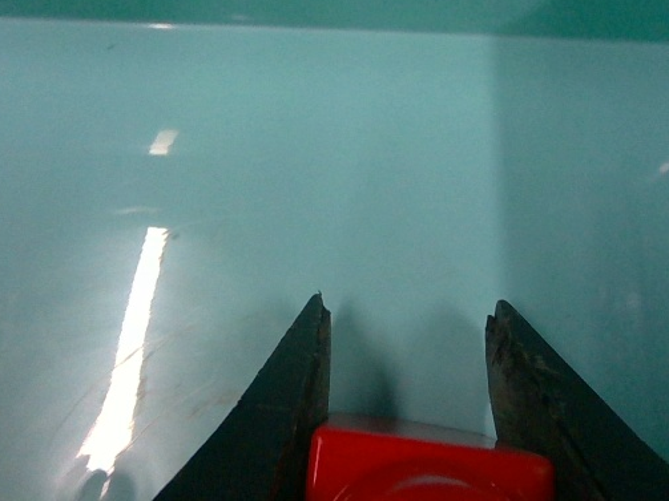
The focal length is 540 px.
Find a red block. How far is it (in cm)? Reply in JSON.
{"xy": [428, 468], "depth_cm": 7.1}
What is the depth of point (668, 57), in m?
0.13
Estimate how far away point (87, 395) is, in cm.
10.8
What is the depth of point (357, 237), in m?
0.12
